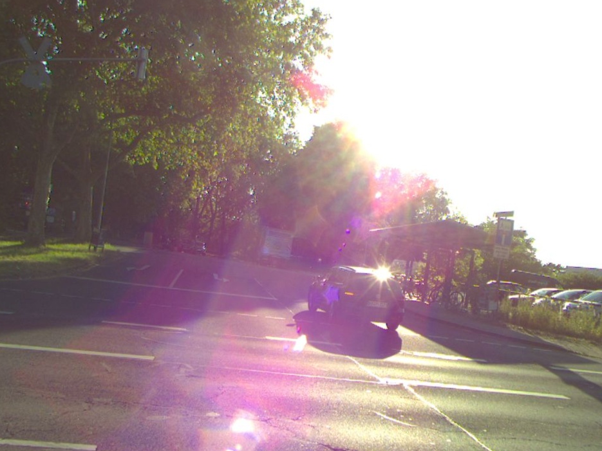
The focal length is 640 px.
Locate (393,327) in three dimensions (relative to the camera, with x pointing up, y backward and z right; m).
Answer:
(-2.38, -15.08, 2.22)

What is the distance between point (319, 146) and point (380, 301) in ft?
146

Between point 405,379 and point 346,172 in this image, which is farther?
point 346,172

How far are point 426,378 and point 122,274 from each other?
1739 centimetres

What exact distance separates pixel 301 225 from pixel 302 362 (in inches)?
2127

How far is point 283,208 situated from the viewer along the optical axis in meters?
70.4

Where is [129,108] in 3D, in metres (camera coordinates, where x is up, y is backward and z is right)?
(4.75, -27.77, -7.24)

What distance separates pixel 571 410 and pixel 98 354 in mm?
6273

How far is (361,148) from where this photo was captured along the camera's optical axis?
196 ft

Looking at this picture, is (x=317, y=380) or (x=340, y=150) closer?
(x=317, y=380)

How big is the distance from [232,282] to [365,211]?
31.6 meters

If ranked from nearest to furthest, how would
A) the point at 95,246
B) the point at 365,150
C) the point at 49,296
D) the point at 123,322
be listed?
the point at 123,322 < the point at 49,296 < the point at 95,246 < the point at 365,150

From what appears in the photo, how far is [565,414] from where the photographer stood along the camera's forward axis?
802 centimetres

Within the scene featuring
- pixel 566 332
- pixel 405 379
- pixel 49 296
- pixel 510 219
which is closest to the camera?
pixel 405 379

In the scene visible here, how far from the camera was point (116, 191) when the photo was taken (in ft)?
166

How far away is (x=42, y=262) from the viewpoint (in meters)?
21.9

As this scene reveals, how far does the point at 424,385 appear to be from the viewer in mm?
8768

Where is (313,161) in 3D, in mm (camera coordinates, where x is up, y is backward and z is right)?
(5243, -55312, 1084)

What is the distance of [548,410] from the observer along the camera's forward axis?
802cm

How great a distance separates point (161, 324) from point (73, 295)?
4.70m

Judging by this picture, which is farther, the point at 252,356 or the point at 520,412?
the point at 252,356

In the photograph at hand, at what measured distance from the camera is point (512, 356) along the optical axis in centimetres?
1403

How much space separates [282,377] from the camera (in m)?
8.12
